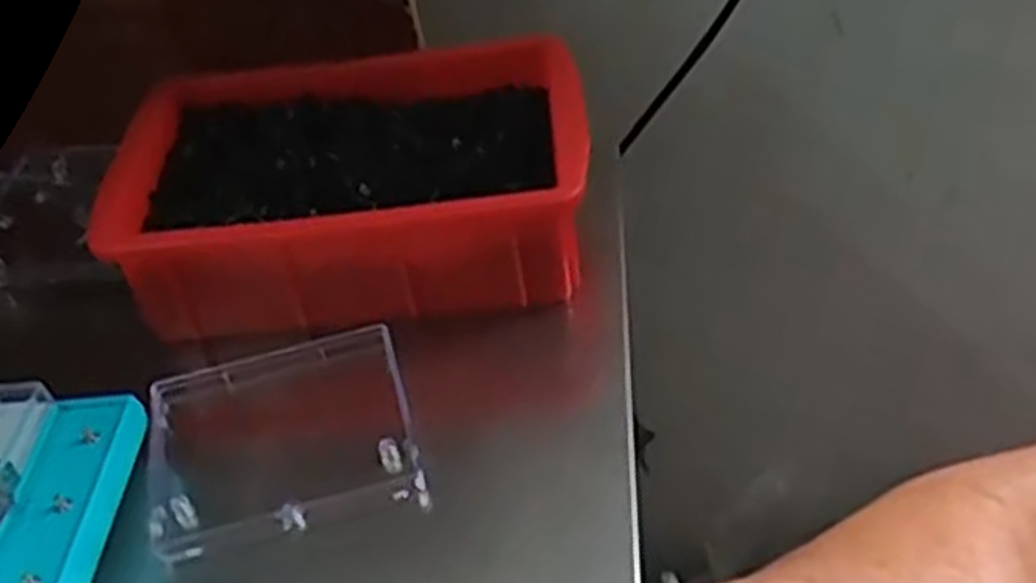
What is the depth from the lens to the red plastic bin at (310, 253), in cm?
47.2
